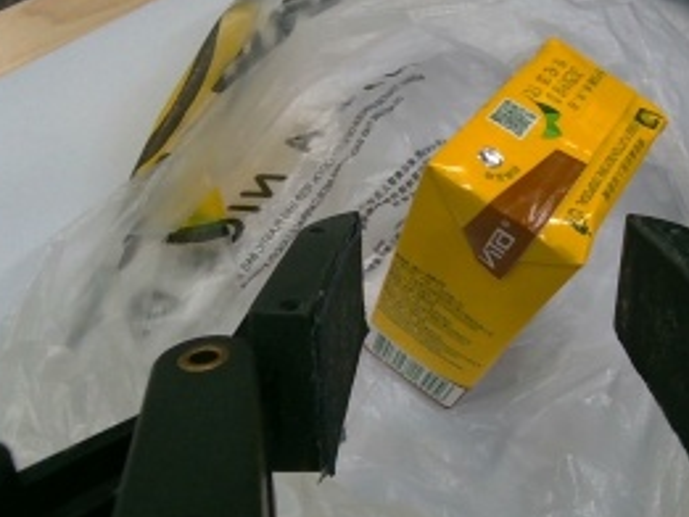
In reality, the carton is 0.04 m wide.
